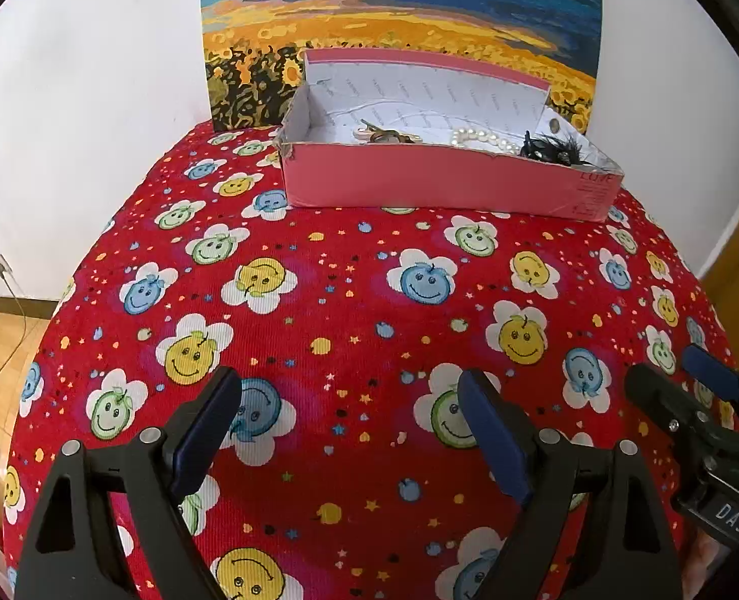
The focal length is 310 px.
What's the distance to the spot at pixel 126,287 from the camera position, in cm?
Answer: approximately 15.1cm
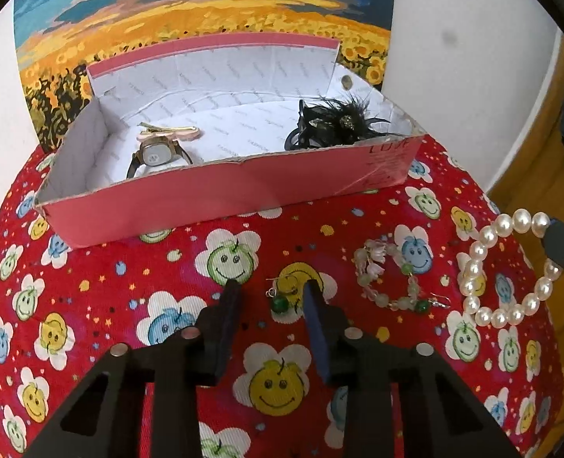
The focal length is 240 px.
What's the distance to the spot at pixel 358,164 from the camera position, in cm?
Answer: approximately 14.8cm
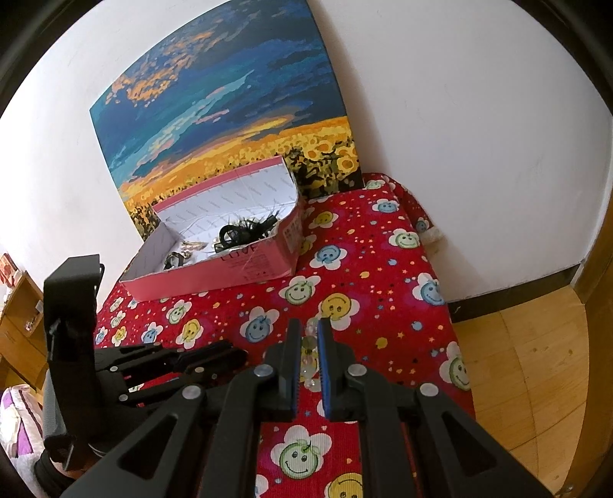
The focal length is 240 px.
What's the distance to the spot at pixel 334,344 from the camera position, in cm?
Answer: approximately 9.7cm
